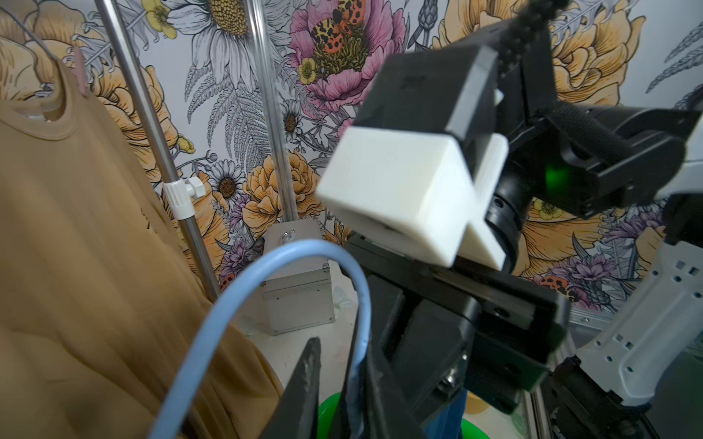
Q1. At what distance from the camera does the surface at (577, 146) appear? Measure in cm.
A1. 15.0 cm from the camera.

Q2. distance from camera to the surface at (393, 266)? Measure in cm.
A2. The surface at (393, 266) sits about 11.9 cm away.

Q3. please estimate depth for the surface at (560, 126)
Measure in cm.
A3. Close to 14.5 cm.

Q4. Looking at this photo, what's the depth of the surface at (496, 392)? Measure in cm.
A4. Maybe 11.4 cm.

